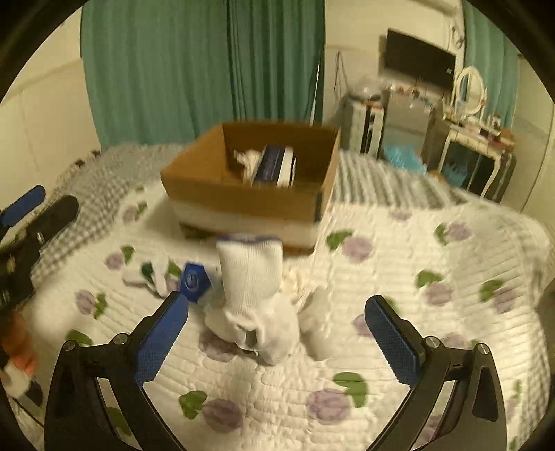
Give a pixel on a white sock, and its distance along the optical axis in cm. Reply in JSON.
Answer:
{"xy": [250, 277], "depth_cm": 17.7}

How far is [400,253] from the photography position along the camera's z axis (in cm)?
28.1

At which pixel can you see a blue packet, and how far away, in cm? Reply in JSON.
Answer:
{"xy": [194, 281], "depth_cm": 24.9}

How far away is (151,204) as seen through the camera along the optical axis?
1.185ft

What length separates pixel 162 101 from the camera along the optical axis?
40.32 inches

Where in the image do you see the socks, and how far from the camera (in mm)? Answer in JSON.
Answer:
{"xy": [255, 305], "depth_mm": 176}

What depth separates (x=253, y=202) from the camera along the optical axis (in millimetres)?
231

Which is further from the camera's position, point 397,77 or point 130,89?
point 397,77

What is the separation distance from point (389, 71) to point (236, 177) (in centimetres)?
194.2

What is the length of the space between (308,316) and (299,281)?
0.143ft

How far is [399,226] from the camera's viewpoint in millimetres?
310

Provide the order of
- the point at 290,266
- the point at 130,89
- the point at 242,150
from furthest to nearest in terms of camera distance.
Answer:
the point at 130,89 > the point at 242,150 > the point at 290,266

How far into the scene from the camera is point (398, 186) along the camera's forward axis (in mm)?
391

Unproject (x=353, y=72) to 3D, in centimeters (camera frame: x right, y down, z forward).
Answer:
(69.5, -144.6, 144.5)

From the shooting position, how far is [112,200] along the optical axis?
0.381m

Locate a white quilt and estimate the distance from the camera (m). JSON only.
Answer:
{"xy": [347, 347], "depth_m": 0.205}

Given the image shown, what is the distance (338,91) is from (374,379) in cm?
211.5

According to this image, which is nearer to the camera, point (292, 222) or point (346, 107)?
point (292, 222)

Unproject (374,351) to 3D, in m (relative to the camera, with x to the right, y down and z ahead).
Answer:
(0.109, 0.133, 0.195)

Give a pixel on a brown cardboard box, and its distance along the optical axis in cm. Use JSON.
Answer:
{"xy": [243, 194], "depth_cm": 22.7}

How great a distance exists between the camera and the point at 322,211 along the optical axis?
0.756 ft

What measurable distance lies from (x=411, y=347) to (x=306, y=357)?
0.167m
